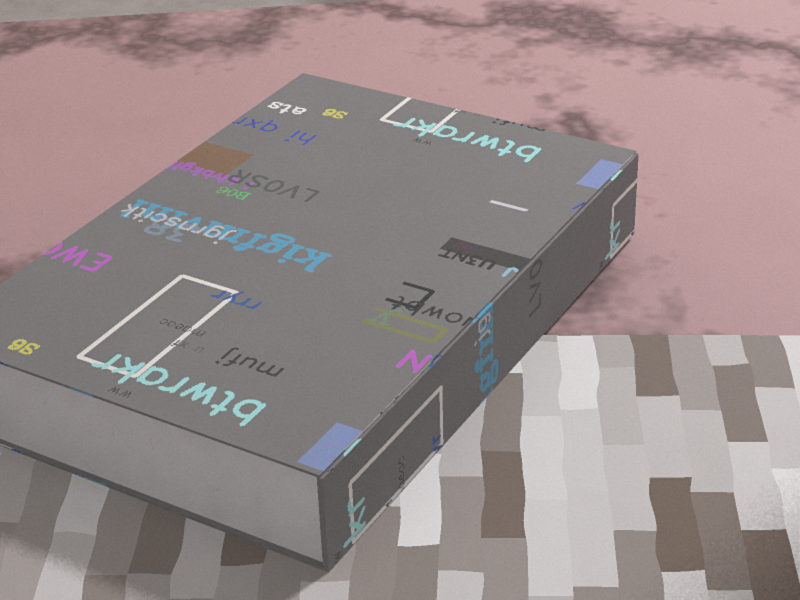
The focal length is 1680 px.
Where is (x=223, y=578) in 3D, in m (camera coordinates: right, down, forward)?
(-0.051, 0.081, 0.488)

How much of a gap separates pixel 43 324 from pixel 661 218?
251 millimetres

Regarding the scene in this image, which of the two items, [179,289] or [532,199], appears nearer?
[179,289]

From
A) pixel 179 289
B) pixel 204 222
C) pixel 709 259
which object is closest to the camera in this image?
pixel 179 289

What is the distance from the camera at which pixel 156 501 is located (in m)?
0.517

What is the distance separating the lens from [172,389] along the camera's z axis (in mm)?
507

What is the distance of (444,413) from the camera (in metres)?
0.532

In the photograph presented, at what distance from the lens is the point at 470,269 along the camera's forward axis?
0.559 m

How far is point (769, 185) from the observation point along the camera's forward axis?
2.227 ft

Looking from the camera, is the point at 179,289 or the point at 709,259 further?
the point at 709,259

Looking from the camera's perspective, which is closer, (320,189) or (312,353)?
(312,353)

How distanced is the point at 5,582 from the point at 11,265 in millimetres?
184

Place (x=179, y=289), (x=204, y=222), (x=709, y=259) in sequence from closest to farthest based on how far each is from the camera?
(x=179, y=289), (x=204, y=222), (x=709, y=259)

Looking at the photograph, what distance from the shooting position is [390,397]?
0.500 m

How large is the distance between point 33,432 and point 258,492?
0.088 m

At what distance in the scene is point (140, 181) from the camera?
2.285 ft

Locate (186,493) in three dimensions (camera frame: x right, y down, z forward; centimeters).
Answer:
(-6.5, 5.8, 50.9)

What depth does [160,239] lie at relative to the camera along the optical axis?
0.582 m

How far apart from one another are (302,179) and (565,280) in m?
0.103

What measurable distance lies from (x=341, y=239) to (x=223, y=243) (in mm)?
41

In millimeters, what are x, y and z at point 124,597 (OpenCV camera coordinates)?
(-79, 85, 483)

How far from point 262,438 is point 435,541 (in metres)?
0.061

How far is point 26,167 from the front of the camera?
0.710 metres
